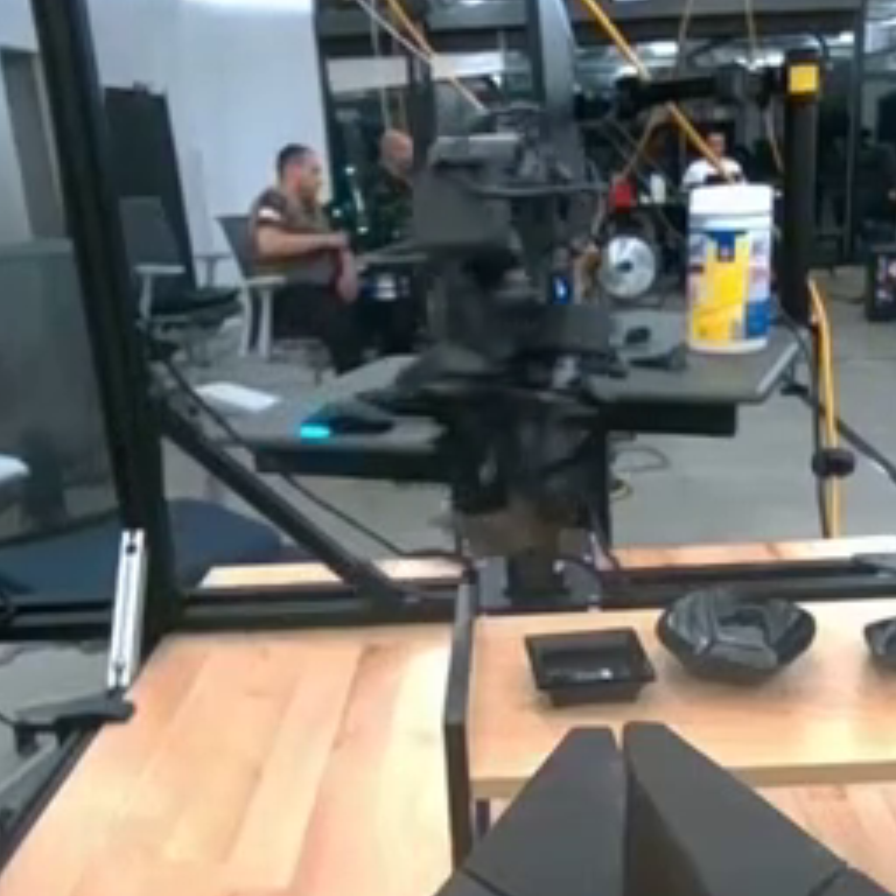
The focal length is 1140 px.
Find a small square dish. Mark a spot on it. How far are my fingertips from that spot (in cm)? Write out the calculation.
Where the fingertips would meet: at (627, 772), depth ≈ 10.9 cm
Small square dish: at (589, 663), depth ≈ 60.9 cm
Forward = object depth - fingertip depth = 60.9 - 10.9 = 50.0 cm
Right of the fingertips ≈ 2.8 cm
Down from the fingertips ≈ 2.7 cm
Distance = sqrt(forward^2 + right^2 + down^2) = sqrt(50.0^2 + 2.8^2 + 2.7^2) = 50.2 cm
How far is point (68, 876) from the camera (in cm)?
72.1
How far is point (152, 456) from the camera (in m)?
1.024
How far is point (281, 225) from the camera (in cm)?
463.3
